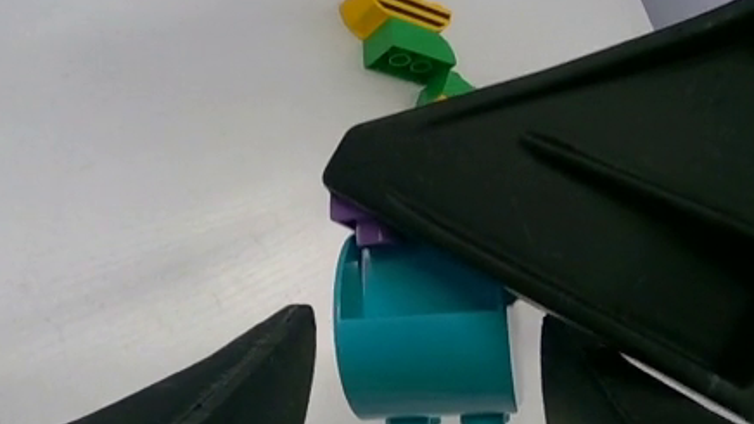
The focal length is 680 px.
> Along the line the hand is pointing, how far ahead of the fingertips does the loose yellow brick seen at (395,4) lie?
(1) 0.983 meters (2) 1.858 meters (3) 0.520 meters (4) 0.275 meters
(4)
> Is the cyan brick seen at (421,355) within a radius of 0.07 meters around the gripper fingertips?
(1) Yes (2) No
(1)
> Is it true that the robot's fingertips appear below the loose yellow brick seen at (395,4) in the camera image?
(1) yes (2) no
(1)
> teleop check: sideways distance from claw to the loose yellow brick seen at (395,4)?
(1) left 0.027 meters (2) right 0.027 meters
(1)
